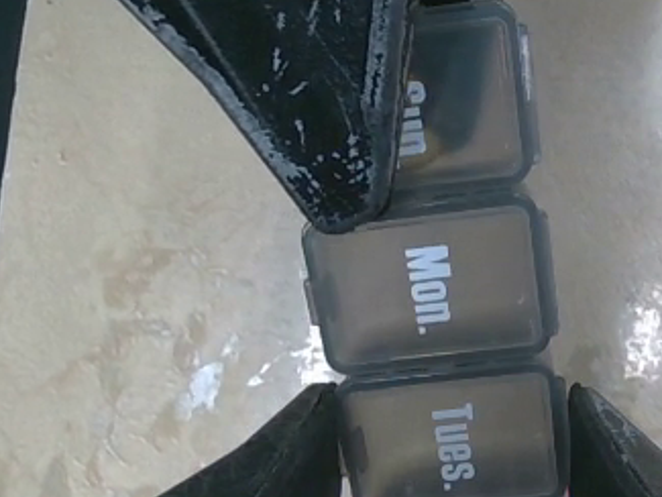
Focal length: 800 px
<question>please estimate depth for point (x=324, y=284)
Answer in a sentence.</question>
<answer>The distance between the lens and point (x=324, y=284) is 132mm.</answer>
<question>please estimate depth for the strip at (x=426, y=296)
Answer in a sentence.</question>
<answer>The distance between the lens and the strip at (x=426, y=296) is 128mm.</answer>
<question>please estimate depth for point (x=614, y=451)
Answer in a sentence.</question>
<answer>The distance between the lens and point (x=614, y=451) is 103mm.</answer>
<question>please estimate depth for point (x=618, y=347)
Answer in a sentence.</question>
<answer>The distance between the lens and point (x=618, y=347) is 211mm.</answer>
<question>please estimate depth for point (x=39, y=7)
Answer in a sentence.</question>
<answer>The distance between the lens and point (x=39, y=7) is 261mm.</answer>
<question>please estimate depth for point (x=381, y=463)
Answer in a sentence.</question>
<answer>The distance between the lens and point (x=381, y=463) is 137mm.</answer>
